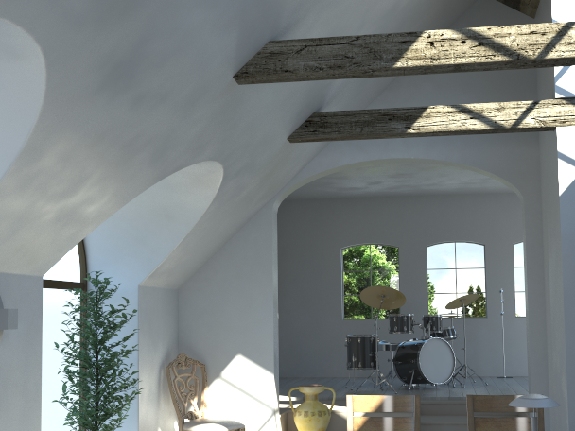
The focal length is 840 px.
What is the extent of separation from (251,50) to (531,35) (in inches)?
70.8

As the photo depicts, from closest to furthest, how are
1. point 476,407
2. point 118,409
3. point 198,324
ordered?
1. point 476,407
2. point 118,409
3. point 198,324

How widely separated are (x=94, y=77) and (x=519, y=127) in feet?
13.5

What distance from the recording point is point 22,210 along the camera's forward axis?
4.92 meters

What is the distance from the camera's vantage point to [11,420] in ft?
17.7

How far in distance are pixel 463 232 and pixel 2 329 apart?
952 centimetres

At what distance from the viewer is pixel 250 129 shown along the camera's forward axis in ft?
21.9

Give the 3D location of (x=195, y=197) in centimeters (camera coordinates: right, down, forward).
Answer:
(-80, -16, 737)

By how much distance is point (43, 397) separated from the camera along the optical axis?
273 inches

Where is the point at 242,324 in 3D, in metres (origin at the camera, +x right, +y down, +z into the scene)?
(-0.47, 1.14, 8.72)

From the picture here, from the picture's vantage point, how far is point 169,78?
4991mm

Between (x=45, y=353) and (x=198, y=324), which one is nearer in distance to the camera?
(x=45, y=353)

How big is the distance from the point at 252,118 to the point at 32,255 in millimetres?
1983

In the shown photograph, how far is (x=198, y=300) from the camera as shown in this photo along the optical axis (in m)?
8.84

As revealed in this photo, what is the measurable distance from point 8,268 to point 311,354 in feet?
28.9

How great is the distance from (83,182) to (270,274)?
3.75 metres

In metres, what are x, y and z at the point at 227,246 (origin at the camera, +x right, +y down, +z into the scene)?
(-0.63, 0.33, 8.85)

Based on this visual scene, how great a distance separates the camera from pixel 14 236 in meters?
5.11

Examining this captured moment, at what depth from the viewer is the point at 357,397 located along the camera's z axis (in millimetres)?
5240

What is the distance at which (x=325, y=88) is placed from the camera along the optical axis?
23.8 feet

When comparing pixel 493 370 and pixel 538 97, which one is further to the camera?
pixel 493 370

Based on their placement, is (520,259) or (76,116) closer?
(76,116)

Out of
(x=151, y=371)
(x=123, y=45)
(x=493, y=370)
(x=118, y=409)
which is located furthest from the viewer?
(x=493, y=370)
